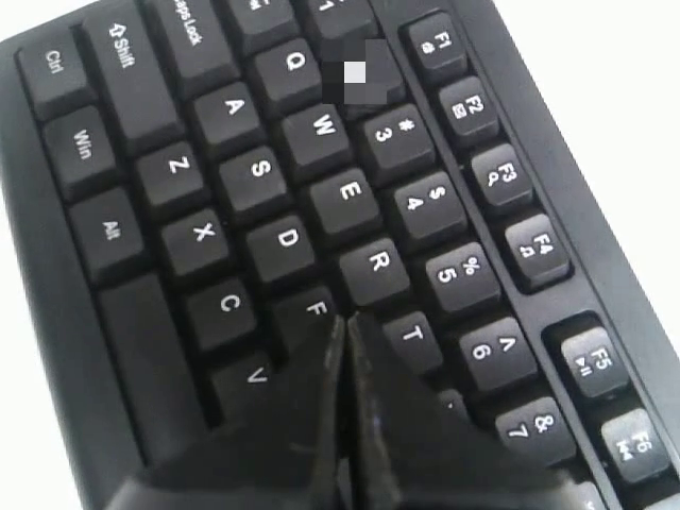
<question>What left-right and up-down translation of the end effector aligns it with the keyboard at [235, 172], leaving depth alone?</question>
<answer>2.7 cm to the left and 4.2 cm up</answer>
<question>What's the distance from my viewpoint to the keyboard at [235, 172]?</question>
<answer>13.2 cm</answer>
